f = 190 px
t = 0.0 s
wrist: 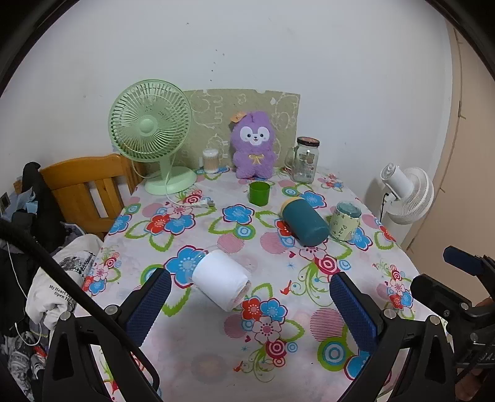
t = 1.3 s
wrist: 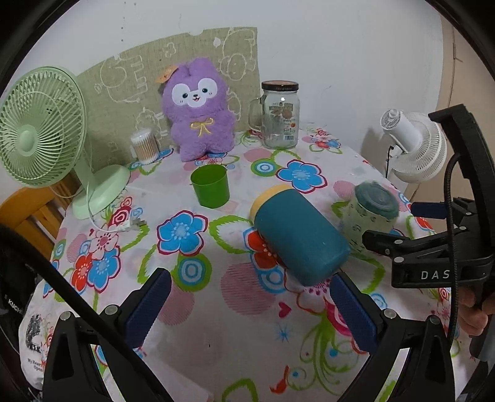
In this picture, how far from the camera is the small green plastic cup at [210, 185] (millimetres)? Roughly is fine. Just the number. 246
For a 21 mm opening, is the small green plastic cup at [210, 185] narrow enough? no
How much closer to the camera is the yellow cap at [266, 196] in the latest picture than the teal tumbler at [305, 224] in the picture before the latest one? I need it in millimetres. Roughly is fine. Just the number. 145
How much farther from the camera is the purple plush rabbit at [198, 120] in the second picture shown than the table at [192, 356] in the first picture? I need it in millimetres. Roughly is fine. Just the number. 128
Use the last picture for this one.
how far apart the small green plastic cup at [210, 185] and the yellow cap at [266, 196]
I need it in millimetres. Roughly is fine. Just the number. 81
